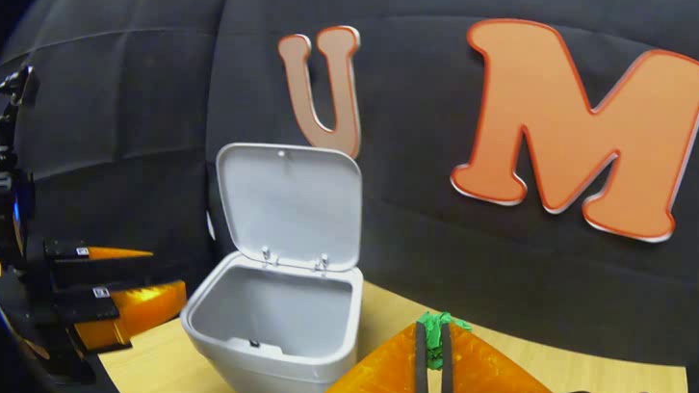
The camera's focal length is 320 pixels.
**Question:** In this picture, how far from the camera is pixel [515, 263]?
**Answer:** The depth is 47.5 cm.

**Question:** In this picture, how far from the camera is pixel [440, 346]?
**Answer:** The depth is 11.9 cm.

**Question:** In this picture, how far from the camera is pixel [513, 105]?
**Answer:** The depth is 36.9 cm.

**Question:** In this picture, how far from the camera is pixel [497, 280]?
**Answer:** The depth is 51.8 cm.

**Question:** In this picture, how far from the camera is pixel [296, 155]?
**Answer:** The depth is 36.9 cm.

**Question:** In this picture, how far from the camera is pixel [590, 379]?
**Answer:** The depth is 37.6 cm.

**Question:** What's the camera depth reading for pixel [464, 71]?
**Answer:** I'd estimate 39.9 cm.

